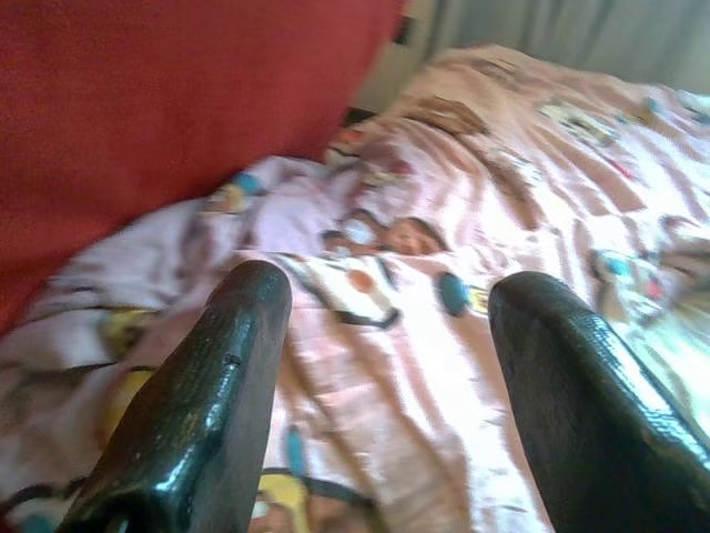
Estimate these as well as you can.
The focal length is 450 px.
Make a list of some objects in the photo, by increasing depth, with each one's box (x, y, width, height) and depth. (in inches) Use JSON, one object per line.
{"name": "red fabric cushion", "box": [0, 0, 400, 331], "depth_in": 11.8}
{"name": "pink patterned blanket", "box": [0, 46, 710, 486], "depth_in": 14.2}

